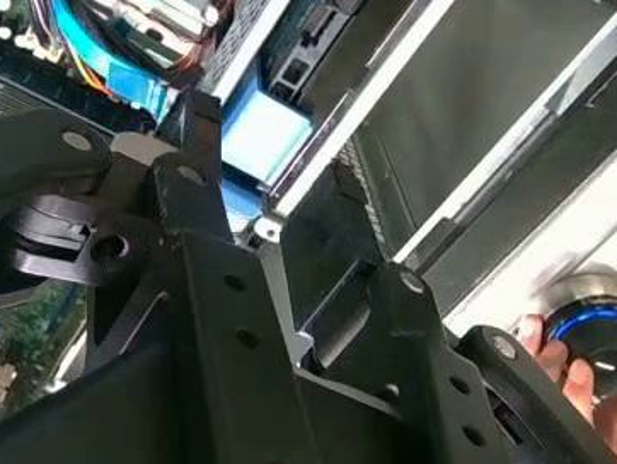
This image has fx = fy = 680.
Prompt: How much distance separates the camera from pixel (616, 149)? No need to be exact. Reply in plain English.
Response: Close to 21 cm.

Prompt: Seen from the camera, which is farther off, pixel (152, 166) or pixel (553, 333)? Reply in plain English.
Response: The more distant is pixel (553, 333).

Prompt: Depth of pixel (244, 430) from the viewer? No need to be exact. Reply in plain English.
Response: Roughly 7 cm from the viewpoint.

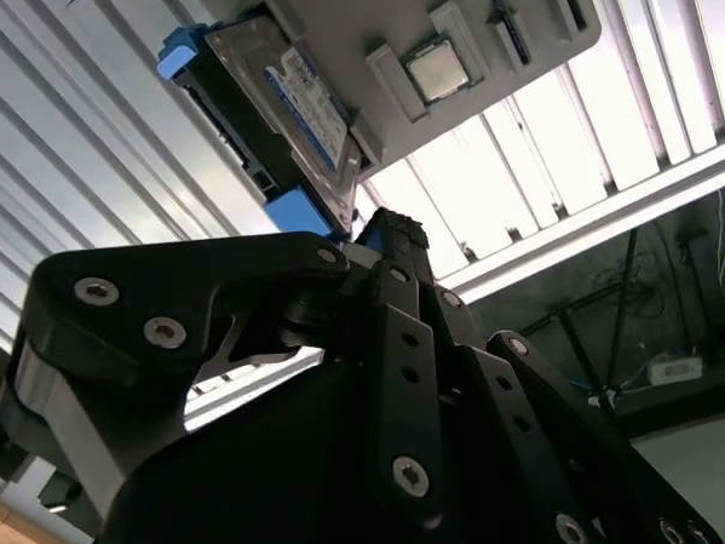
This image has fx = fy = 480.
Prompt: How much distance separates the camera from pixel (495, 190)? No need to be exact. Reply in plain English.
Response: Close to 38 cm.

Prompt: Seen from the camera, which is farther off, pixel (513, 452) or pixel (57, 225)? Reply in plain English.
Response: The more distant is pixel (57, 225).

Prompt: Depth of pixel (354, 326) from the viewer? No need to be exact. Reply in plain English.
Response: Roughly 11 cm from the viewpoint.

